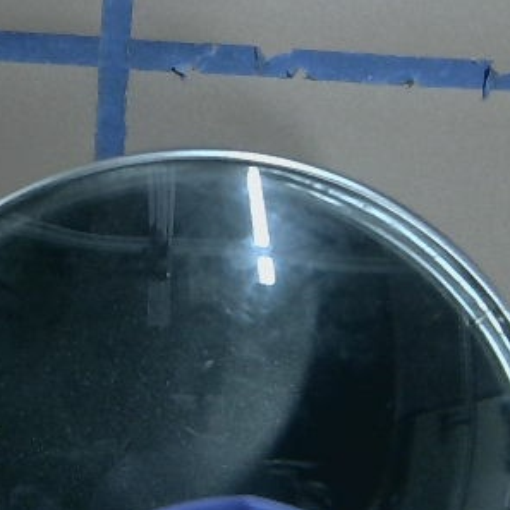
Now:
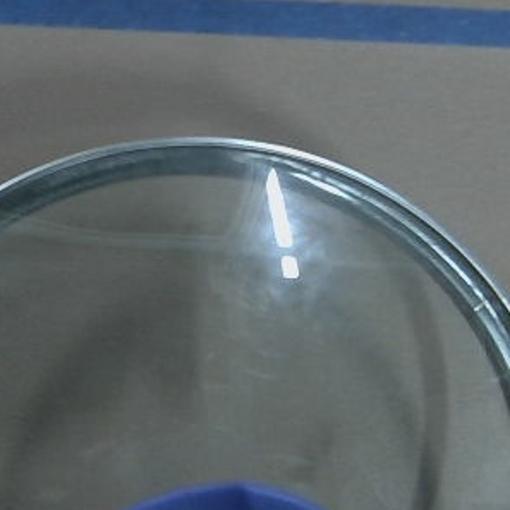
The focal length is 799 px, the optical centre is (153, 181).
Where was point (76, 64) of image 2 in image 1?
out of view
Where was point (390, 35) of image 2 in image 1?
out of view
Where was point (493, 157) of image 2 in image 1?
out of view
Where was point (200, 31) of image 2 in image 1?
out of view
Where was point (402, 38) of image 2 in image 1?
out of view
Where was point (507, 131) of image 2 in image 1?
out of view
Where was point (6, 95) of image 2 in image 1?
out of view
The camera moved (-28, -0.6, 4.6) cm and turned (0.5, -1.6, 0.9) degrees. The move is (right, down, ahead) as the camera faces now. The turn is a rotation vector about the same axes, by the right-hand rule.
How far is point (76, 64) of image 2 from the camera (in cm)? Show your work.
Same point in image 1: out of view, so can't triangulate
Estimated depth ~ 20.7 cm
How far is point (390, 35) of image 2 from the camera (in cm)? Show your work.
Same point in image 1: out of view, so can't triangulate
Estimated depth ~ 20.9 cm
